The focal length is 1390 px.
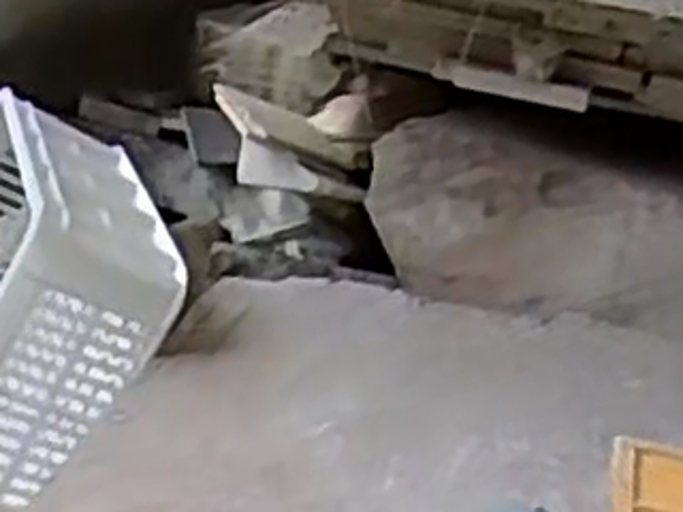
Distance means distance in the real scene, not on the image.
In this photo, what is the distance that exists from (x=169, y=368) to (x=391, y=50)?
35.3 cm

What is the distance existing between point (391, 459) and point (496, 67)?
1.152 feet

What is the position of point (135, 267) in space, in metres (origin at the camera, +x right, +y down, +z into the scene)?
(-0.164, 0.009, 1.104)

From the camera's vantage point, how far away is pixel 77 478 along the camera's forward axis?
3.179 ft

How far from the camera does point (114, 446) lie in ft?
3.363

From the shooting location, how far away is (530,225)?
1.261 m

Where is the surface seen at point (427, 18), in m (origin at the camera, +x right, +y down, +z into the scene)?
(0.069, -0.191, 1.106)

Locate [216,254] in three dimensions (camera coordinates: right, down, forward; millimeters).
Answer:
(-123, -2, 1365)

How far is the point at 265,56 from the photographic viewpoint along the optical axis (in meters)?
1.503

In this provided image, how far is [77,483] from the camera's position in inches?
37.65

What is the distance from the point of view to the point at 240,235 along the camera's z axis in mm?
1454

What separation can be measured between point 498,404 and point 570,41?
0.305m

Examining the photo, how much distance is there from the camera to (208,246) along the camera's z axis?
4.605 feet

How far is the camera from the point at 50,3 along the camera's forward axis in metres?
1.527

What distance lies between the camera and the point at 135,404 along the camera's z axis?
1089mm
